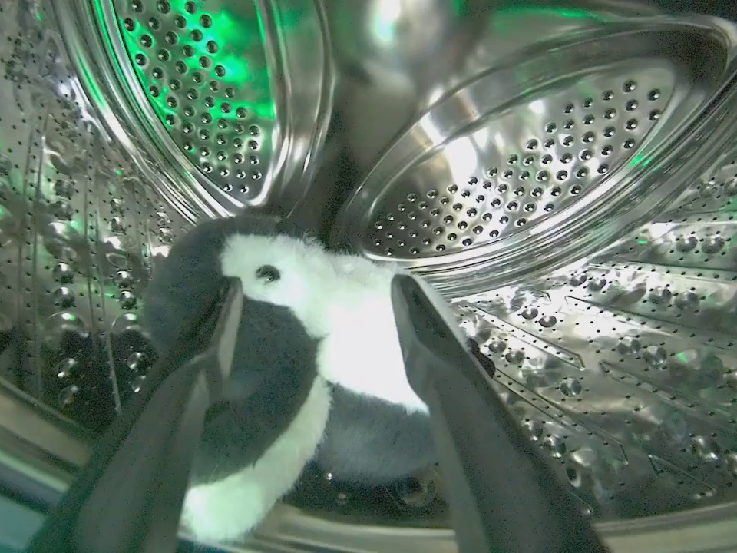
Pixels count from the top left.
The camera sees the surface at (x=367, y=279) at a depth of 19.3 centimeters.
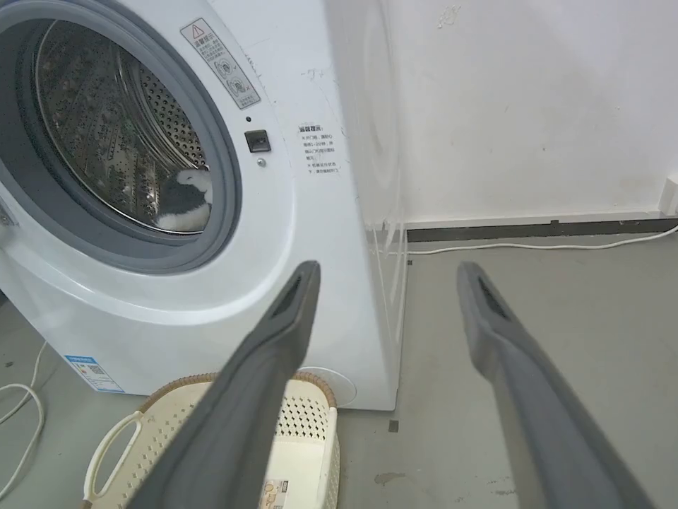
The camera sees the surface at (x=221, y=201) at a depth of 41.0 centimeters.
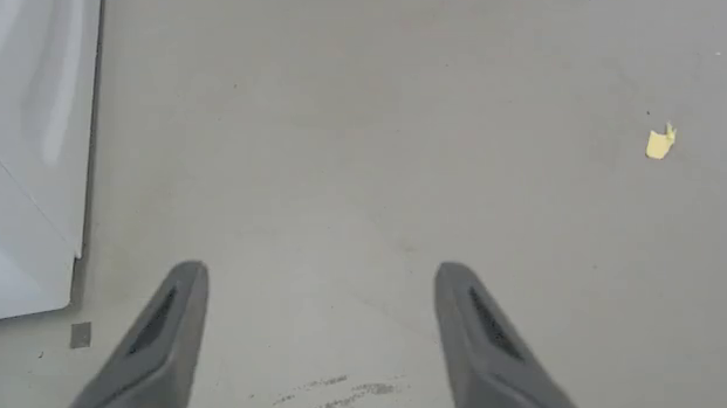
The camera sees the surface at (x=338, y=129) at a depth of 53.7 centimeters.
